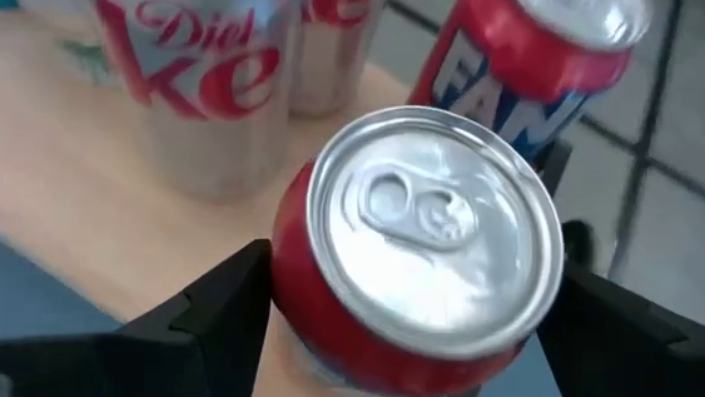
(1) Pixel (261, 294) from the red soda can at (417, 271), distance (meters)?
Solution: 0.035
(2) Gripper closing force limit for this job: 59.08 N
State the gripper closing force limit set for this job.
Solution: The gripper closing force limit is 59.08 N.
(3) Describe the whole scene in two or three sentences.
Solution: A can seen from above is between the dark jaws of a gripper, its silver lid and pull tab facing the camera. Behind it are other cans, including one with the word Diet on it and a red one with large white letters, on a light tan surface. Grey tiles with dark lines between them fill the upper right, and the view is somewhat blurry.
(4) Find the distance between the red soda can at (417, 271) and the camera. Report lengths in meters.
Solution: 0.075
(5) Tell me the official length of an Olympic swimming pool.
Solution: 50 metres
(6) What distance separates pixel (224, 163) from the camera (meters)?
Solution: 0.166
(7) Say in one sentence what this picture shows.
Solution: A soda can with a red side and a silver top sits between two black gripper fingers, with more drink cans standing behind it.
